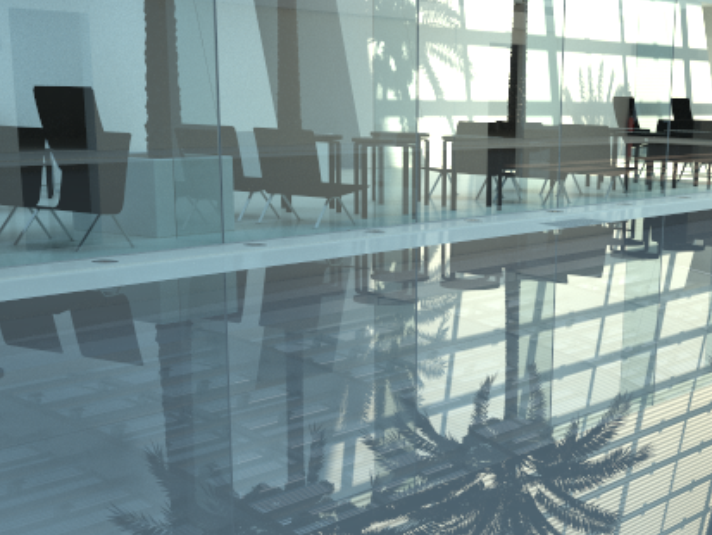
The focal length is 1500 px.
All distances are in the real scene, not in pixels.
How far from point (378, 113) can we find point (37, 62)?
4079 millimetres

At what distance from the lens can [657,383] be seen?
7.38 m

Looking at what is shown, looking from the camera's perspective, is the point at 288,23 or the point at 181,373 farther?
the point at 288,23

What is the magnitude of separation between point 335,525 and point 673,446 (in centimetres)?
178

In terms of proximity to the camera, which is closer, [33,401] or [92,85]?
[33,401]

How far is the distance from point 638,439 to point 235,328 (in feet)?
11.0

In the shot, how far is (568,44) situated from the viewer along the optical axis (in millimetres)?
17453

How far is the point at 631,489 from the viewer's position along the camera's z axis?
211 inches

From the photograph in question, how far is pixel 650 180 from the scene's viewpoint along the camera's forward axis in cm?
1946

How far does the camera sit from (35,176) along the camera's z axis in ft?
37.5

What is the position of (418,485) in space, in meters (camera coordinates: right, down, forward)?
(0.22, 0.77, 5.41)

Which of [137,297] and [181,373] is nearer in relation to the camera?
[181,373]

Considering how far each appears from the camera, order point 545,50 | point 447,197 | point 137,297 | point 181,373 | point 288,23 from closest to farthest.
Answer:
point 181,373, point 137,297, point 288,23, point 447,197, point 545,50

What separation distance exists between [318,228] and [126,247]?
2.37 m

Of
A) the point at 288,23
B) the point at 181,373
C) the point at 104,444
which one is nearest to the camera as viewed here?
the point at 104,444

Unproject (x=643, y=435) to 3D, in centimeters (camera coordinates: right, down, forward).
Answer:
(120, 68, 623)

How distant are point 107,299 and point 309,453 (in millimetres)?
4405

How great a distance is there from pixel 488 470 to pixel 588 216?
11.5m

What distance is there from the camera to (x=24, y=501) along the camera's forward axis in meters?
5.20

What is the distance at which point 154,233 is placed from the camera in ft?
40.7

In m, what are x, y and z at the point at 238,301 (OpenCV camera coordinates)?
(-0.75, 0.23, 10.06)

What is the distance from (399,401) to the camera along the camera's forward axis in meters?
6.91

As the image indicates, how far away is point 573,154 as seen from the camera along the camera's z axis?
17.8 m
